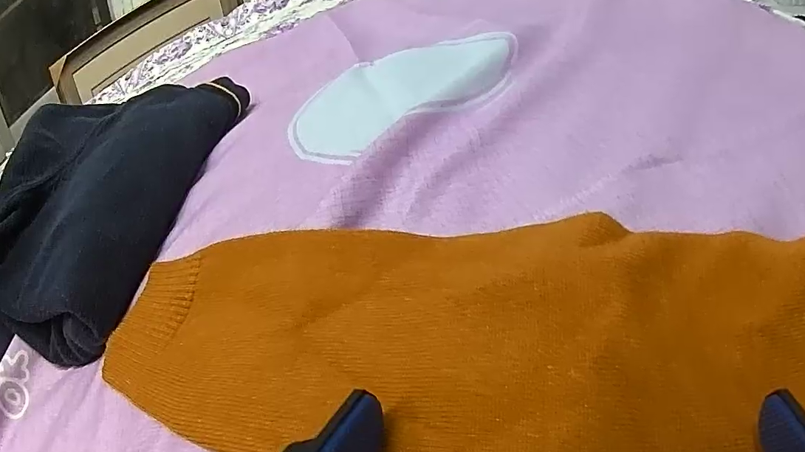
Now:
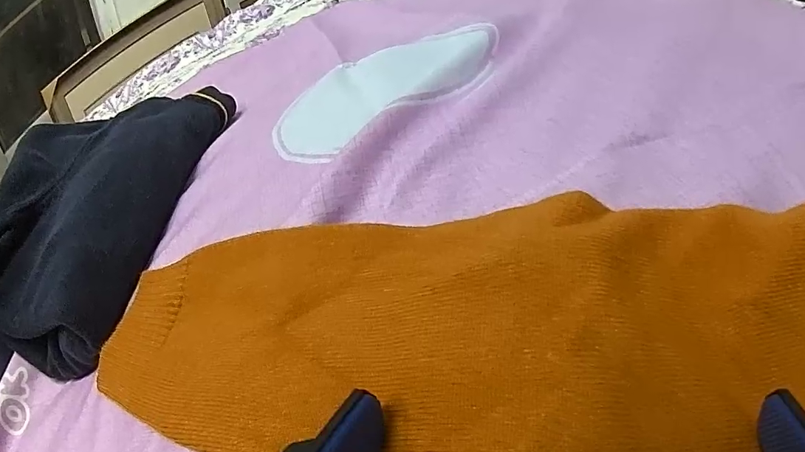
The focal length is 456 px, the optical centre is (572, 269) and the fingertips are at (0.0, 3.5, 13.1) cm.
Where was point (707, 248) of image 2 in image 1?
[720, 274]
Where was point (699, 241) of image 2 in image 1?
[712, 267]
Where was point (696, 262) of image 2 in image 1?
[709, 288]
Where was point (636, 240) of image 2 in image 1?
[655, 263]
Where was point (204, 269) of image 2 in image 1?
[218, 265]
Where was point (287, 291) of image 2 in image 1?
[305, 293]
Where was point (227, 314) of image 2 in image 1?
[242, 313]
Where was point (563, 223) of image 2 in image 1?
[587, 243]
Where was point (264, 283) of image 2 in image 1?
[280, 284]
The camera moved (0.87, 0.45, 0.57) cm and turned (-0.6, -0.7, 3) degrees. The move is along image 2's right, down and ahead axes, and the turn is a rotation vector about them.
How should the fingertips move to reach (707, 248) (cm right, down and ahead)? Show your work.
Same point in image 1: (720, 274)
Lens distortion: too large to triangulate
Depth by eye ≈ 14.8 cm
Right of the camera = (x − centre x) × depth / focal length = (707 − 572) × 14.8 / 456 = 4.4 cm
Down from the camera = (y − centre y) × depth / focal length = (248 − 269) × 14.8 / 456 = -0.7 cm
Offset = (right, down, depth) − fingertips = (4.4, -0.7, 14.8) − (0.0, 3.5, 13.1) = (4.4, -4.2, 1.7) cm
Would the fingertips close on that exact spot? no
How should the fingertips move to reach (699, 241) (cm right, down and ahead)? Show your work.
Same point in image 1: (712, 267)
Lens distortion: too large to triangulate
Depth by eye ≈ 15.0 cm
Right of the camera = (x − centre x) × depth / focal length = (699 − 572) × 15.0 / 456 = 4.2 cm
Down from the camera = (y − centre y) × depth / focal length = (241 − 269) × 15.0 / 456 = -0.9 cm
Offset = (right, down, depth) − fingertips = (4.2, -0.9, 15.0) − (0.0, 3.5, 13.1) = (4.2, -4.4, 1.9) cm
Would the fingertips close on that exact spot? no
